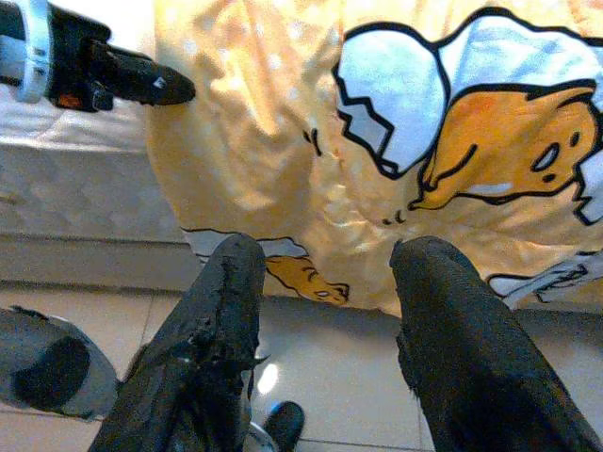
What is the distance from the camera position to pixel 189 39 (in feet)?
1.024

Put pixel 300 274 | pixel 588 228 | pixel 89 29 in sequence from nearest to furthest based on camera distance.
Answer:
pixel 89 29 → pixel 588 228 → pixel 300 274

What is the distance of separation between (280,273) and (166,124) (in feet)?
0.921

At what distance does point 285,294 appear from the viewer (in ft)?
2.026

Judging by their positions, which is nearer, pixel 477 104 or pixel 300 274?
pixel 477 104

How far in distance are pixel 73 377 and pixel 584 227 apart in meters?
0.563

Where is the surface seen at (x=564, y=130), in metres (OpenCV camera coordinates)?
(0.218, -0.077, 0.315)

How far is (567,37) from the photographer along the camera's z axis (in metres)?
0.290

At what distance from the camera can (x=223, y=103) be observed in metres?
0.334

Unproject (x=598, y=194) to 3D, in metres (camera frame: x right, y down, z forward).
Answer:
(0.269, -0.026, 0.344)

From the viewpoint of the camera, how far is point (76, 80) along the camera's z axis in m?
0.248

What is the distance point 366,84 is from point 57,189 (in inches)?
15.68

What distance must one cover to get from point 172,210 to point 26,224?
0.286m

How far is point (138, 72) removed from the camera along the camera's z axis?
0.275m

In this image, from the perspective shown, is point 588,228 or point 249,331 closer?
point 249,331

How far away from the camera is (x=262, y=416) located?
729 millimetres

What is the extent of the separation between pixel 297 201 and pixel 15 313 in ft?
1.044

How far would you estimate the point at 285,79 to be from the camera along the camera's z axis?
1.034ft

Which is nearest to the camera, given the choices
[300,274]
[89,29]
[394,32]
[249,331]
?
[249,331]

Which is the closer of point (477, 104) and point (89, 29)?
point (89, 29)

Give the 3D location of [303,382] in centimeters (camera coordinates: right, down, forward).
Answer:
(0.6, 31.2, 74.9)

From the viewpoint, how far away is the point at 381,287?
523mm

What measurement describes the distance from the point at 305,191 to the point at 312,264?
0.474ft
